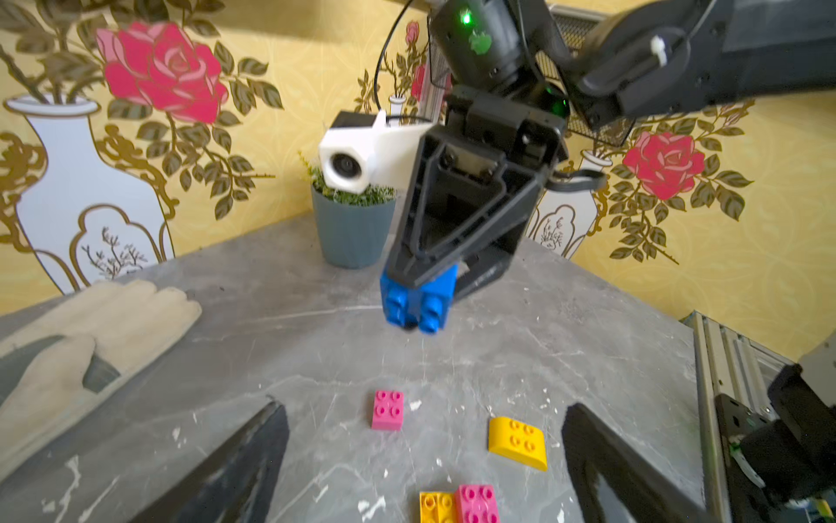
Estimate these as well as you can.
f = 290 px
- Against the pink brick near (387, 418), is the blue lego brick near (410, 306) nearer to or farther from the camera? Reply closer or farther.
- closer
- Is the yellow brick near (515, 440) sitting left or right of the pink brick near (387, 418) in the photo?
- right
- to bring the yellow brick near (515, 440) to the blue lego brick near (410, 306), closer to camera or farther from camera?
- closer
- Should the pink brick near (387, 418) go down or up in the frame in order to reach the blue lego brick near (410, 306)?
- up
